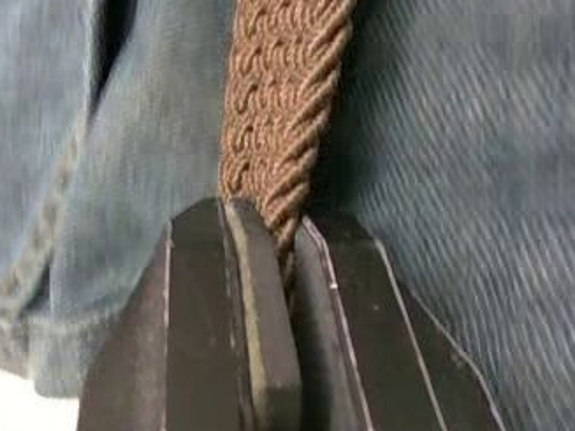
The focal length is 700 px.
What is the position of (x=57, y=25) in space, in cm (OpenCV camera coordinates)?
(-4.9, -4.1, 14.2)

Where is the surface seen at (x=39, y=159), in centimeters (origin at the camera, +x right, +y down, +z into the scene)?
(-5.3, -1.2, 14.4)

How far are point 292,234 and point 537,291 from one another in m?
0.028

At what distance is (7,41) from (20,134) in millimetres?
23

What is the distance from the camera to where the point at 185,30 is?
0.108 meters

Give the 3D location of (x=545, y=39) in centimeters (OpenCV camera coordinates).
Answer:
(2.9, -2.0, 8.1)

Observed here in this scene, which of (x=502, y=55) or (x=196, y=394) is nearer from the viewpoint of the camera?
(x=196, y=394)

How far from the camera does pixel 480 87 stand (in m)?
0.085

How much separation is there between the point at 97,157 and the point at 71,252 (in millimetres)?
17

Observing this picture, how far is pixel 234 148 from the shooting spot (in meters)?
0.095

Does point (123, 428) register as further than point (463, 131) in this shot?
No

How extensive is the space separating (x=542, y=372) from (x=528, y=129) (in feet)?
0.089

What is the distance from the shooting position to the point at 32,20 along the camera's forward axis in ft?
0.483

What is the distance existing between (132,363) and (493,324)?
1.73 inches

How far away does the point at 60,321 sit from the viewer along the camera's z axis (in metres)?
0.121

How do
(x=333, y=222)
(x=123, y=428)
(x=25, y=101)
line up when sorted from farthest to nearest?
(x=25, y=101), (x=333, y=222), (x=123, y=428)

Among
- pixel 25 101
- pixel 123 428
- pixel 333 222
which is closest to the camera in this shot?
pixel 123 428

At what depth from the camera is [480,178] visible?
0.086m

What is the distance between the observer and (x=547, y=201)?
8.2 cm

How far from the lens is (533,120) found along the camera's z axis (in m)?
0.082

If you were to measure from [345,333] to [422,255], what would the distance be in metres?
0.029

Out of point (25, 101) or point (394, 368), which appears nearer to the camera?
point (394, 368)

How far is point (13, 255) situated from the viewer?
0.469 ft
